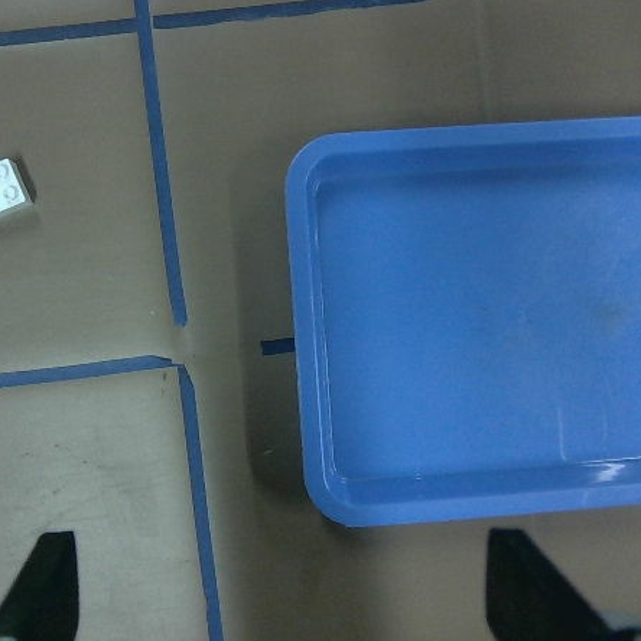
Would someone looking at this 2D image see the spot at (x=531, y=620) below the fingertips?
Yes.

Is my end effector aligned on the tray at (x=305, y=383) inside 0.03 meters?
No.

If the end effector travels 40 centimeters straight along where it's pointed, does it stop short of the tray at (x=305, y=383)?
No.

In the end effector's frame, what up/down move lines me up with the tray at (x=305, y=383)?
Down: 0.031 meters.

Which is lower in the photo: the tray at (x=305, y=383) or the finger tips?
The finger tips.

